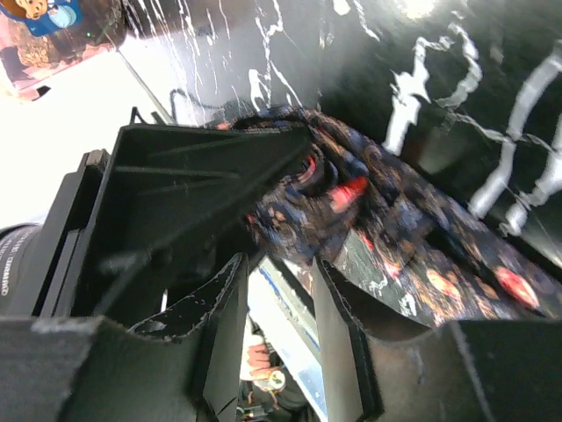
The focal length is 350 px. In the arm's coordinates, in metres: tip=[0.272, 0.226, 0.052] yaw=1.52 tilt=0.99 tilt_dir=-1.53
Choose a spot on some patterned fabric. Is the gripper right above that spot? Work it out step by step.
Patterned fabric: pixel (426, 243)
Where the gripper would land: (325, 232)
Error right in the picture ≈ 0.035 m
Error up in the picture ≈ 0.023 m, ignoring height (the point only appears below the landing spot because of the viewpoint)
Picture right, in the arm's axes = (cos(yaw), sin(yaw)) = (cos(1.52), sin(1.52)) = (0.051, 0.999)
Picture up, in the arm's axes = (-sin(yaw), cos(yaw)) = (-0.999, 0.051)
Move = error right × picture right + error up × picture up = 0.035 × (0.051, 0.999) + 0.023 × (-0.999, 0.051) = (-0.021, 0.036) m
Target = tip + move = (0.272, 0.226) + (-0.021, 0.036) = (0.251, 0.262) m
Distance to move = √((-0.021)² + 0.036²) = 0.042 m
Lined up (within 0.02 m)? 0.042 ≥ 0.02, so no
